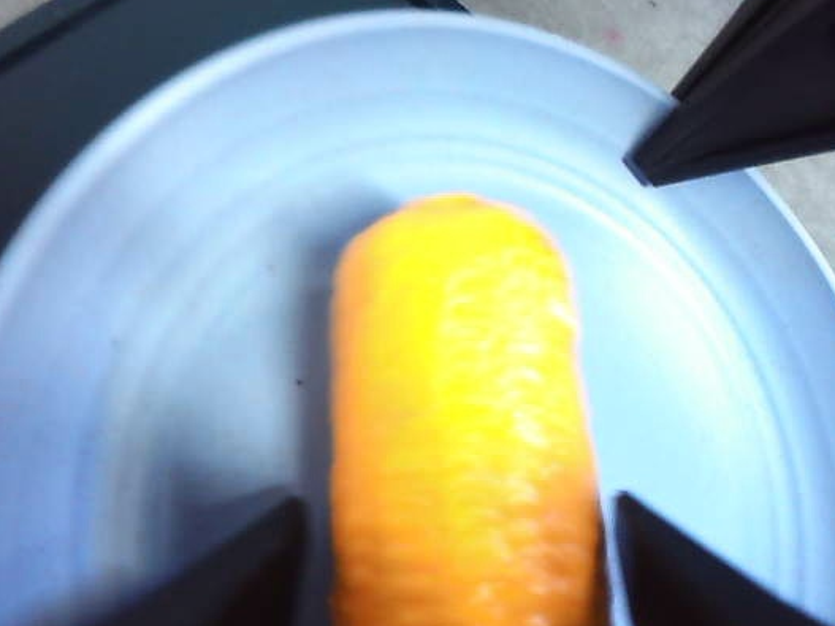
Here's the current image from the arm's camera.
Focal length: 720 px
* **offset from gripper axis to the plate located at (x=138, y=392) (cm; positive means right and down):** [-6.0, -1.6]
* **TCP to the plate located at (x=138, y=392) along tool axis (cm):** 1.6
